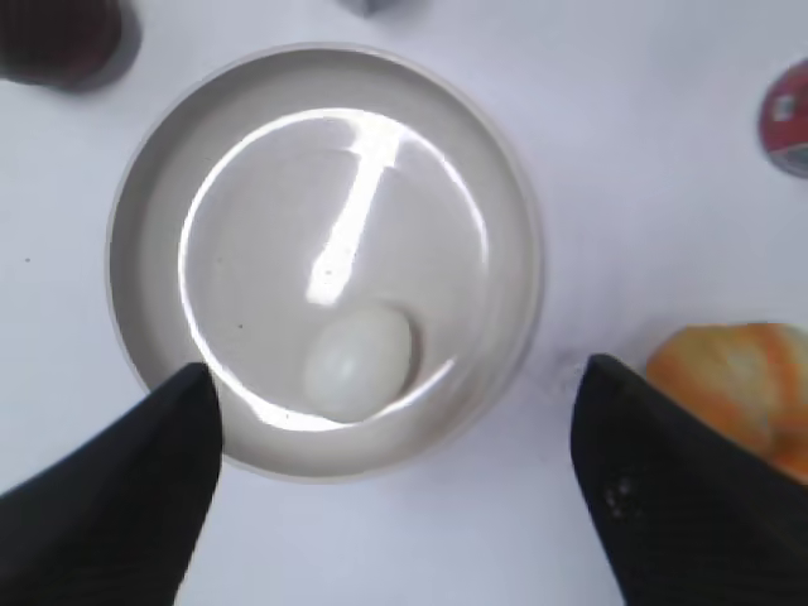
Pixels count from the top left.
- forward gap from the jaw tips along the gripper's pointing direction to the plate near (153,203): 8.6 in
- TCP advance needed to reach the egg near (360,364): 5.6 in
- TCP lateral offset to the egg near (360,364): left: 0.6 in
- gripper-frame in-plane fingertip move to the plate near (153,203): left: 5.0 in, down: 1.0 in
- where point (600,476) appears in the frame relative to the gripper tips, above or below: below
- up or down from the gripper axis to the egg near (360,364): down
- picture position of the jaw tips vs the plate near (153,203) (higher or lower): lower
